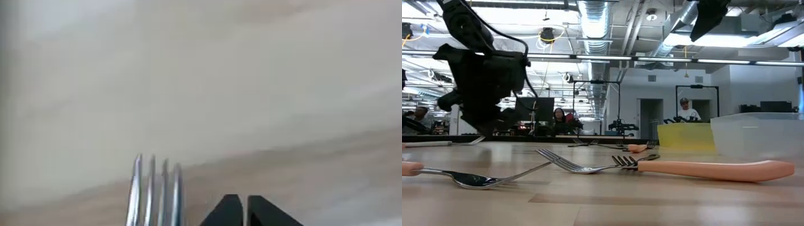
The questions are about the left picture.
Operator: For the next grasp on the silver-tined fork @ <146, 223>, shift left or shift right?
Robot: left
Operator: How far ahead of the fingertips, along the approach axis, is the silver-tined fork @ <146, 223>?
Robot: approximately 0.9 inches
